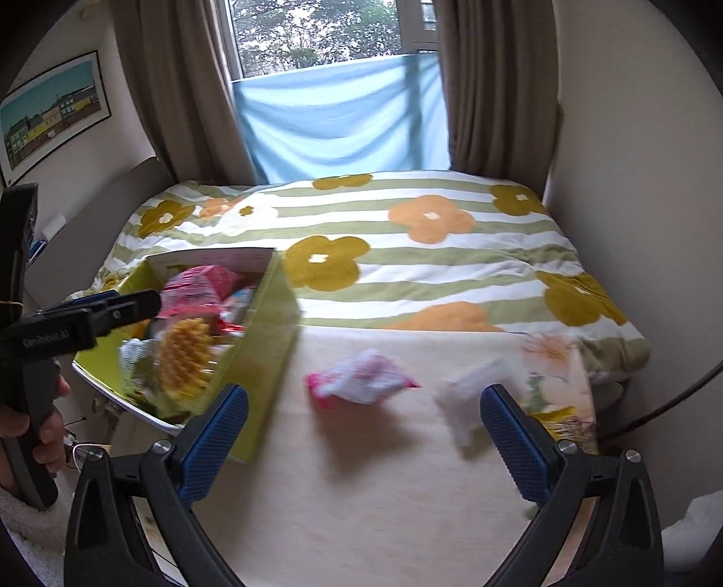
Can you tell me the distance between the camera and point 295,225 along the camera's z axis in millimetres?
934

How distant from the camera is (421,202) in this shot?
3.045 ft

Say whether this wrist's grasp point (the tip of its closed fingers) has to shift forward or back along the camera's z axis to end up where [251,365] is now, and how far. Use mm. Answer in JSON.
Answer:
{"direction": "forward", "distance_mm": 141}

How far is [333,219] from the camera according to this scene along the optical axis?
0.925 metres

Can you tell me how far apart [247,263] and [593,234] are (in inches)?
43.79

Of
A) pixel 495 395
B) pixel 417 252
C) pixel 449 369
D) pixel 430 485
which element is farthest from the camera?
pixel 417 252

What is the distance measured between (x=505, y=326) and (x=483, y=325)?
4.8cm

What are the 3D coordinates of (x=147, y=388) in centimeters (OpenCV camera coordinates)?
(-29.2, 10.8, 28.6)

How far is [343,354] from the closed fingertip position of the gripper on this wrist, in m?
0.242

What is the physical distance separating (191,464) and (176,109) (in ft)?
5.522

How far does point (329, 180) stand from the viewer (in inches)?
43.73

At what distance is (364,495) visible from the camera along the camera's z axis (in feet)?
0.811

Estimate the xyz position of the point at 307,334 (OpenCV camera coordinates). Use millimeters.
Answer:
(-79, 36, 397)

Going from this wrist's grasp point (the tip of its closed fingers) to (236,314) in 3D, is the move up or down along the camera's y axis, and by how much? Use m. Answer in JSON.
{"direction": "up", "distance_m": 0.030}

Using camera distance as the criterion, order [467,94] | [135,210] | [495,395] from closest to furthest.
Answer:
1. [495,395]
2. [467,94]
3. [135,210]

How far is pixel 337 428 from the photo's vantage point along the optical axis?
11.91 inches

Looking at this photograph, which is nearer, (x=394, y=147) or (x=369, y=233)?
(x=369, y=233)

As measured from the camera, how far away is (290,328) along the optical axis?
1.200 feet

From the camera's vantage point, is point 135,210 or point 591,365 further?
point 135,210

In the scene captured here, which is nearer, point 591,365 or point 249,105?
point 591,365

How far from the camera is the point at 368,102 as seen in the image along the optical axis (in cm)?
108.9

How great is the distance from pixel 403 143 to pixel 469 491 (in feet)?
4.792

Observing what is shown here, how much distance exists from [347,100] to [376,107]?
0.486 ft

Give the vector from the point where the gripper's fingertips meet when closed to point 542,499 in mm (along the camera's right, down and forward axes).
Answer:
(54, 21, -73)

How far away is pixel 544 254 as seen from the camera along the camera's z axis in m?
0.692

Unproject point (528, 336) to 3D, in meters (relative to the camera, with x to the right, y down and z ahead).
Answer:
(0.239, 0.039, 0.346)

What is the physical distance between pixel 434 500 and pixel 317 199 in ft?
3.434
